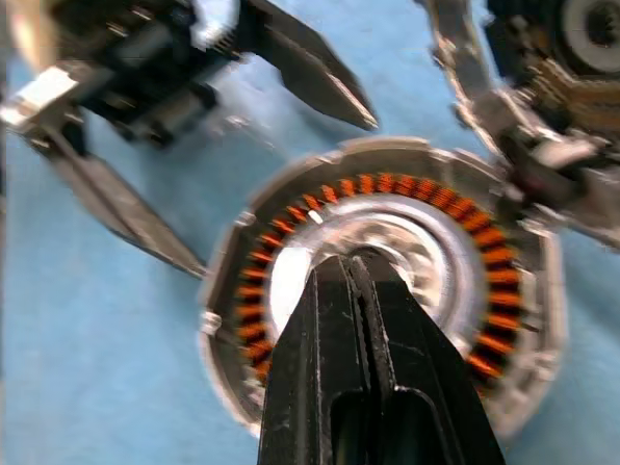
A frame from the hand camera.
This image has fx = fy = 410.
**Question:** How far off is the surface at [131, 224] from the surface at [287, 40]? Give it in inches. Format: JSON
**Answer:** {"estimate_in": 3.3}

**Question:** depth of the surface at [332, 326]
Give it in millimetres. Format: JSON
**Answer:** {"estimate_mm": 69}

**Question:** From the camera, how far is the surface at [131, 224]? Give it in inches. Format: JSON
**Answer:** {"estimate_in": 4.7}

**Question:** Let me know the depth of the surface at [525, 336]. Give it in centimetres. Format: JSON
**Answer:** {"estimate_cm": 9.6}

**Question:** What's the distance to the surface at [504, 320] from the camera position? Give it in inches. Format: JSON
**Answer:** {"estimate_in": 3.8}

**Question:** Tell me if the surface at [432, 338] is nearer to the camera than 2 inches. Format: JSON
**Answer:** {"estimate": false}

